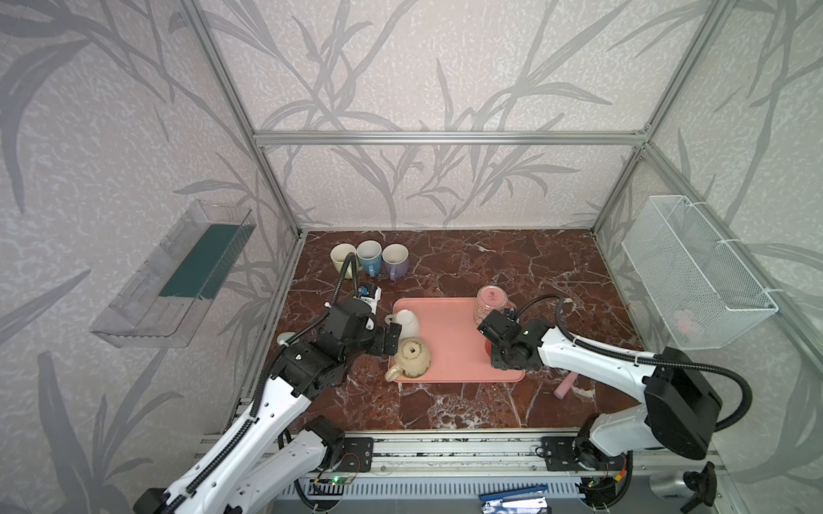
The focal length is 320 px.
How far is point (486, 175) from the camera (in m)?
1.110
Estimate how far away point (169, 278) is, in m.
0.684
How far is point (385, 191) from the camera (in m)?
1.147
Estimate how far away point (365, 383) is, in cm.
86.7
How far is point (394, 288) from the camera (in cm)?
107.2
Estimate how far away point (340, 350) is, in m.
0.525
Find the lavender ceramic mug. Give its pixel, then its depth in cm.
(396, 256), 108.5 cm
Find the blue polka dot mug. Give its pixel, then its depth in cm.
(369, 252), 107.7 cm
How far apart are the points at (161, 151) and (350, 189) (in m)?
0.548
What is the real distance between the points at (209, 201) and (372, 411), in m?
0.689
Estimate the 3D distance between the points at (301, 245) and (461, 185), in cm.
64.8
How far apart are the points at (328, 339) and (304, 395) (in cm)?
9.3
